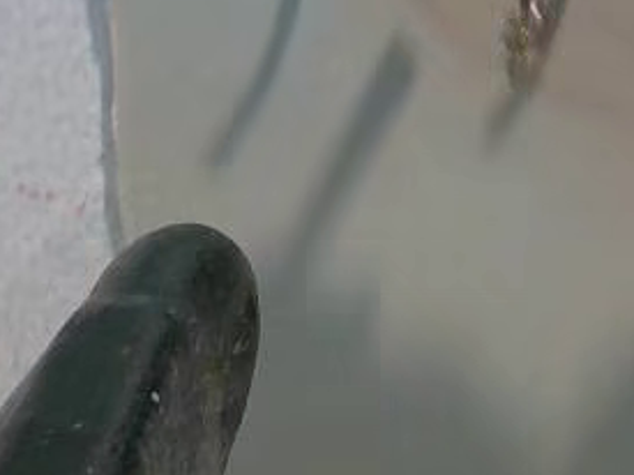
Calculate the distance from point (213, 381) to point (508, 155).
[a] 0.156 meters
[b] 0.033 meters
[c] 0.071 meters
a
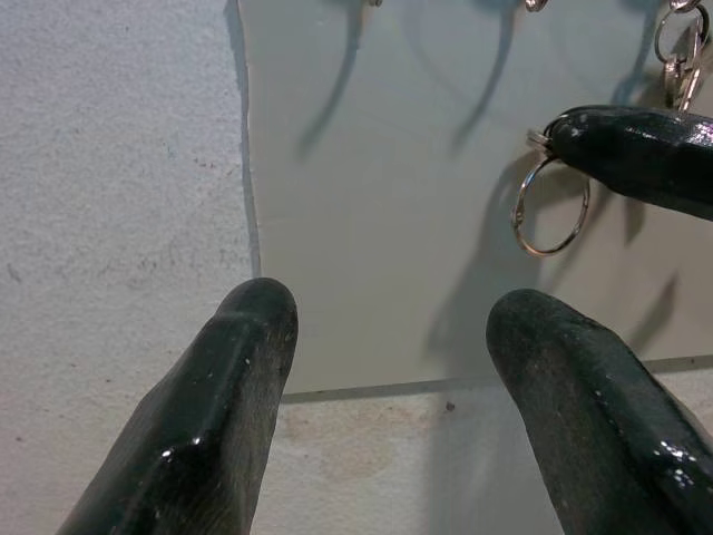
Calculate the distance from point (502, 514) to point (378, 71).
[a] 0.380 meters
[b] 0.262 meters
b
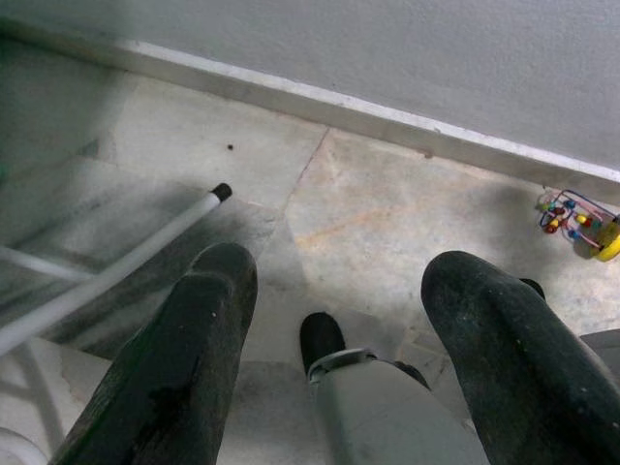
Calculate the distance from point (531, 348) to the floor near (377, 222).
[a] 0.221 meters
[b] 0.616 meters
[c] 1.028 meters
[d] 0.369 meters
b
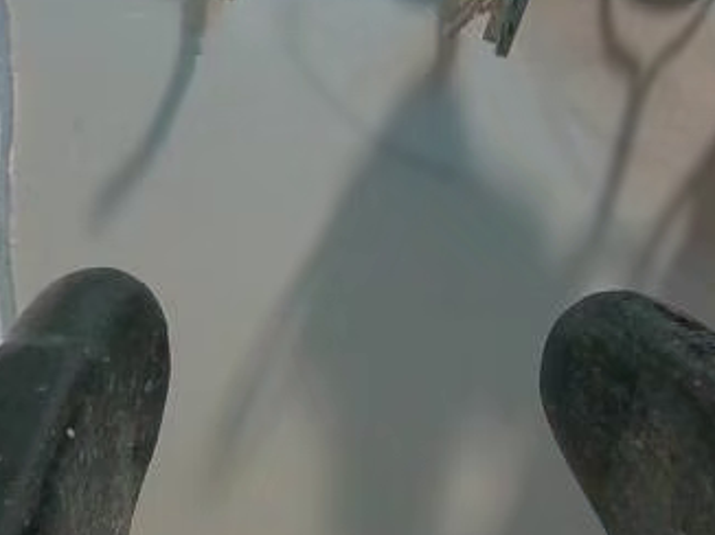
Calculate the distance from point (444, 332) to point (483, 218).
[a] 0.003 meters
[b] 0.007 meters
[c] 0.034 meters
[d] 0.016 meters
c
